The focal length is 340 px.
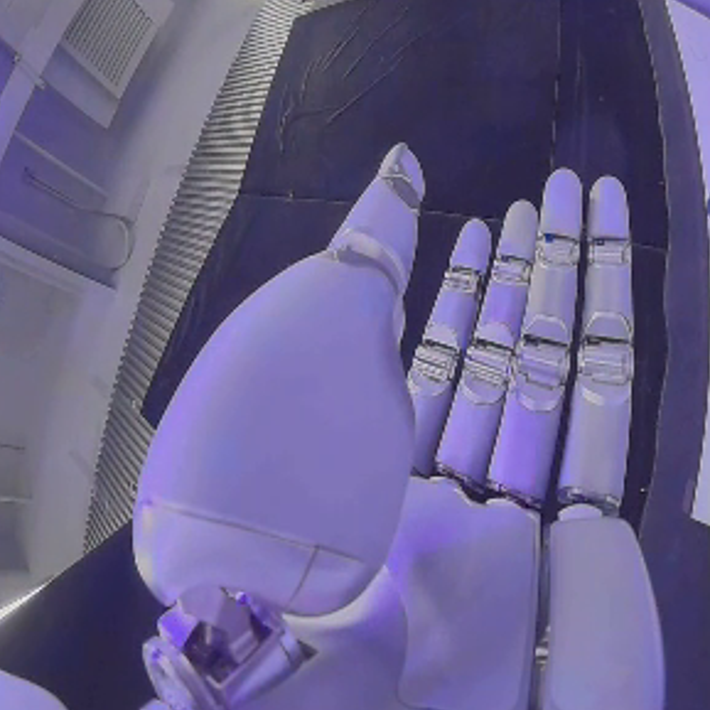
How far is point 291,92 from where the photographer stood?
1.06m

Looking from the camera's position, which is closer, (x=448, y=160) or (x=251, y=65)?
(x=448, y=160)

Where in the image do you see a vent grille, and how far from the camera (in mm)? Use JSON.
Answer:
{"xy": [114, 33], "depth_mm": 1206}

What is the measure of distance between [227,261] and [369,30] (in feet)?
2.68

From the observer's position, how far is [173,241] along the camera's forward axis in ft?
4.01

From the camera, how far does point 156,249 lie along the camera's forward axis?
1.28 metres

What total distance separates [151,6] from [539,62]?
2133mm

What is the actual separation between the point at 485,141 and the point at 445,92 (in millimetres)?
189

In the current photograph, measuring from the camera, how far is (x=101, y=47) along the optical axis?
1.18 m

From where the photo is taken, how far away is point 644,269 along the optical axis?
0.48 m

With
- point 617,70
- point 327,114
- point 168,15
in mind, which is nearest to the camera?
point 617,70

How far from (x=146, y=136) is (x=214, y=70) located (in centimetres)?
47.8

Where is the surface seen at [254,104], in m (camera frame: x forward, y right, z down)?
(1.153, -0.420, -0.798)

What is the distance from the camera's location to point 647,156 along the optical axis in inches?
18.74

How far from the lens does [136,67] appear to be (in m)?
1.40

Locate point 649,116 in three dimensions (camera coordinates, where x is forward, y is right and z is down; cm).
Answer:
(47.4, 65.2, -38.5)

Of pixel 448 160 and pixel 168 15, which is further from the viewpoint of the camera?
pixel 168 15

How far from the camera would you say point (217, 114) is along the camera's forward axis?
1.29 m
